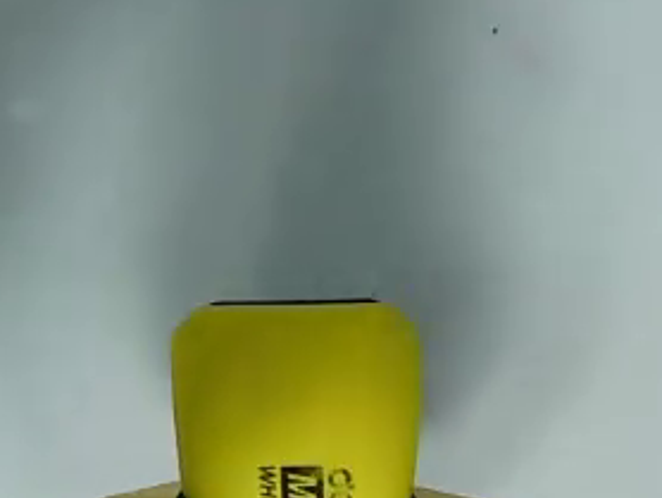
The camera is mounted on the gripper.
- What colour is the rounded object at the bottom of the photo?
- Yellow
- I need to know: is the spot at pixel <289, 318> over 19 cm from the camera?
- No
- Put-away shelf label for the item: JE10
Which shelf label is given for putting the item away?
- The shelf label is JE10.
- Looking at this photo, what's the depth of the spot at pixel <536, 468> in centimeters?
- 14.5 cm
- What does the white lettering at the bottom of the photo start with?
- The lettering is black, starting "WH"
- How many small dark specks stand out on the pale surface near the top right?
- There is one small dark speck.
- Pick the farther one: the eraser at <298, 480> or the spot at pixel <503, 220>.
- The spot at pixel <503, 220>
